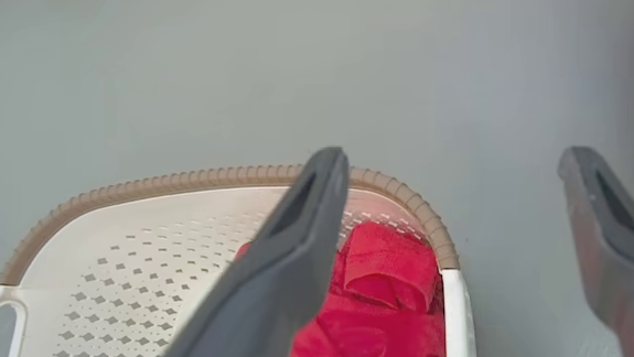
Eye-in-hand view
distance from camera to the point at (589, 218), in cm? approximately 8.4 centimeters
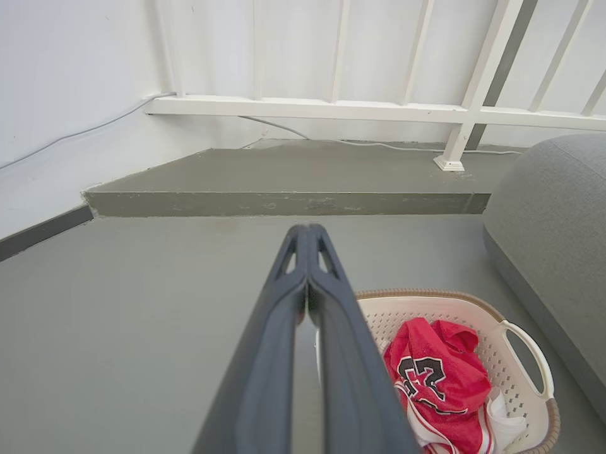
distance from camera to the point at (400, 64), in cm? approximately 94.5 centimeters
